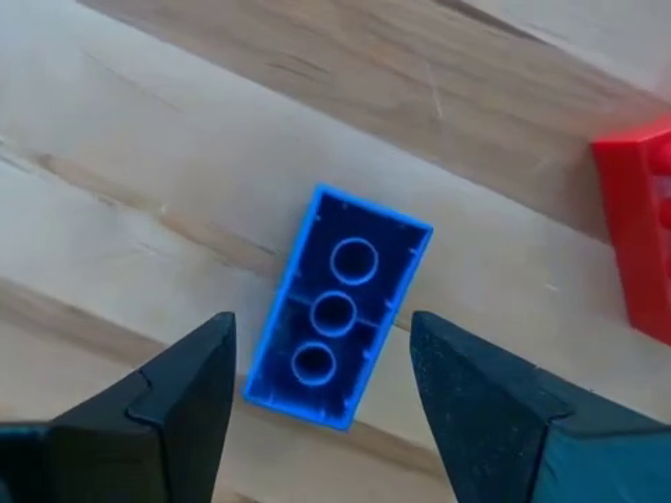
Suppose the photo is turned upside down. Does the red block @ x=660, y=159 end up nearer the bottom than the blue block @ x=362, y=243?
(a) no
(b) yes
b
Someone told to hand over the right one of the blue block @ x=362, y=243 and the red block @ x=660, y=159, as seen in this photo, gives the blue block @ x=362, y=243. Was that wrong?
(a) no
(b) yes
b
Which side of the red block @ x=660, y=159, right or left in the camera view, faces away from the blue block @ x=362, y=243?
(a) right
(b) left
a
